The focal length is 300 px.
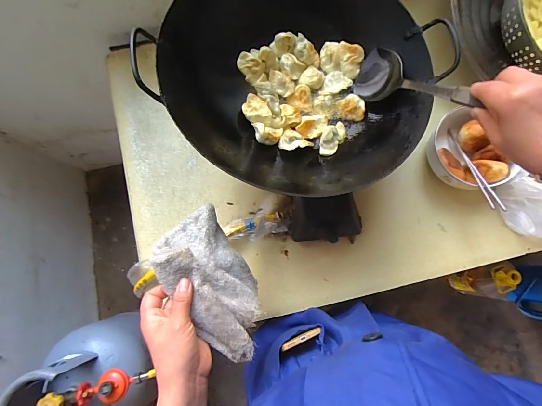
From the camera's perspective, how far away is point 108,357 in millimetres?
826

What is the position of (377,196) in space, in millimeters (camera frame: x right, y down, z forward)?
(236, -16, 660)

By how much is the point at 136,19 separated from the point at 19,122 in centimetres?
60.9

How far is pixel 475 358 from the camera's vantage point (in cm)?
119.4

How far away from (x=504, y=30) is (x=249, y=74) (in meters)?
0.548

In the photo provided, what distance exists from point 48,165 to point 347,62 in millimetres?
1136

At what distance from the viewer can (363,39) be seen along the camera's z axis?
577 mm

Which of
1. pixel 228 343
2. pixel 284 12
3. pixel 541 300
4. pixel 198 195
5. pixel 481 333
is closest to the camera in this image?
pixel 228 343

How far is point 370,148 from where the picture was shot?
54.9 cm

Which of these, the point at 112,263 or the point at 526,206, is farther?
the point at 112,263

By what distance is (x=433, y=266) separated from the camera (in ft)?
2.062

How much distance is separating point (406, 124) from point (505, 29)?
360 millimetres

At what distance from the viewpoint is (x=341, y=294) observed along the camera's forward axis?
634 millimetres

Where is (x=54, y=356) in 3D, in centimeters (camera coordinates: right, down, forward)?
(-58.1, 41.3, 83.6)

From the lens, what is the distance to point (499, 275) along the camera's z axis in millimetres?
976

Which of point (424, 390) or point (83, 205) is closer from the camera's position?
point (424, 390)

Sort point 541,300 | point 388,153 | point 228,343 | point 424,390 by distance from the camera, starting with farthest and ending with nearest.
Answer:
point 541,300
point 388,153
point 228,343
point 424,390

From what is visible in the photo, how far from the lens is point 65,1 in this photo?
0.670 m

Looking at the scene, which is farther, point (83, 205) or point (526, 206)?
point (83, 205)

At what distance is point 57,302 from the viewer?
1.090m

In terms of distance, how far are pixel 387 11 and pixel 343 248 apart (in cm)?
46.2

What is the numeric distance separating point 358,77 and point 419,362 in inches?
20.07

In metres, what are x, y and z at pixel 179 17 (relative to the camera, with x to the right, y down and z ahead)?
(-0.145, -0.296, 0.488)
